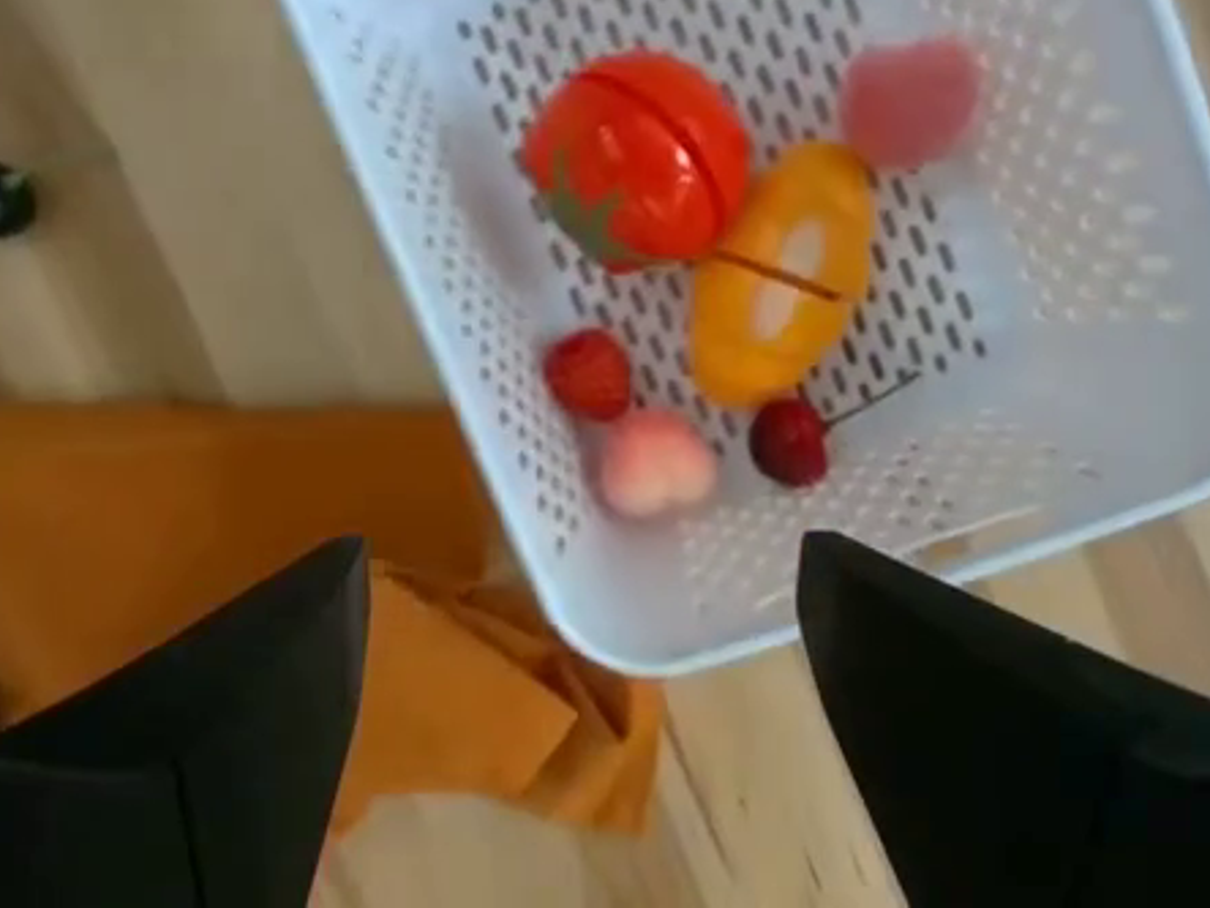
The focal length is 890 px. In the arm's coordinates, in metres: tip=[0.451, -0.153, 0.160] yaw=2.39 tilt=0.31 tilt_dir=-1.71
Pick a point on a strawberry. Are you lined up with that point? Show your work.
Strawberry: pixel (587, 372)
Spot straight below the gripper: (644, 434)
Error right in the picture ≈ -0.016 m
Error up in the picture ≈ 0.016 m
Picture right, in the arm's axes = (cos(yaw), sin(yaw)) = (cos(2.39), sin(2.39)) = (-0.731, 0.683)
Picture up, in the arm's axes = (-sin(yaw), cos(yaw)) = (-0.683, -0.731)
Move = error right × picture right + error up × picture up = -0.016 × (-0.731, 0.683) + 0.016 × (-0.683, -0.731) = (0.001, -0.023) m
Target = tip + move = (0.451, -0.153) + (0.001, -0.023) = (0.452, -0.176) m
Length of the move = √(0.001² + (-0.023)²) = 0.023 m
Lined up (within 0.02 m)? 0.023 ≥ 0.02, so no
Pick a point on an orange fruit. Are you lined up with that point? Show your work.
Orange fruit: pixel (780, 271)
Spot straight below the gripper: (644, 434)
Error right in the picture ≈ 0.033 m
Error up in the picture ≈ 0.042 m
Picture right, in the arm's axes = (cos(yaw), sin(yaw)) = (cos(2.39), sin(2.39)) = (-0.731, 0.683)
Picture up, in the arm's axes = (-sin(yaw), cos(yaw)) = (-0.683, -0.731)
Move = error right × picture right + error up × picture up = 0.033 × (-0.731, 0.683) + 0.042 × (-0.683, -0.731) = (-0.053, -0.008) m
Target = tip + move = (0.451, -0.153) + (-0.053, -0.008) = (0.398, -0.161) m
Length of the move = √((-0.053)² + (-0.008)²) = 0.054 m
Lined up (within 0.02 m)? 0.054 ≥ 0.02, so no
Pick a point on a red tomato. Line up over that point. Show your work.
Red tomato: pixel (636, 159)
Spot straight below the gripper: (644, 434)
Error right in the picture ≈ -0.001 m
Error up in the picture ≈ 0.067 m
Picture right, in the arm's axes = (cos(yaw), sin(yaw)) = (cos(2.39), sin(2.39)) = (-0.731, 0.683)
Picture up, in the arm's axes = (-sin(yaw), cos(yaw)) = (-0.683, -0.731)
Move = error right × picture right + error up × picture up = -0.001 × (-0.731, 0.683) + 0.067 × (-0.683, -0.731) = (-0.045, -0.050) m
Target = tip + move = (0.451, -0.153) + (-0.045, -0.050) = (0.406, -0.203) m
Length of the move = √((-0.045)² + (-0.050)²) = 0.067 m
Lined up to begin with (within 0.02 m)? 0.067 ≥ 0.02, so no
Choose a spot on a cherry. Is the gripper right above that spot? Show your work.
Cherry: pixel (788, 440)
Spot straight below the gripper: (644, 434)
Error right in the picture ≈ 0.039 m
Error up in the picture ≈ -0.002 m
Picture right, in the arm's axes = (cos(yaw), sin(yaw)) = (cos(2.39), sin(2.39)) = (-0.731, 0.683)
Picture up, in the arm's axes = (-sin(yaw), cos(yaw)) = (-0.683, -0.731)
Move = error right × picture right + error up × picture up = 0.039 × (-0.731, 0.683) + (-0.002) × (-0.683, -0.731) = (-0.027, 0.028) m
Target = tip + move = (0.451, -0.153) + (-0.027, 0.028) = (0.424, -0.125) m
Length of the move = √((-0.027)² + 0.028²) = 0.039 m
Lined up (within 0.02 m)? 0.039 ≥ 0.02, so no
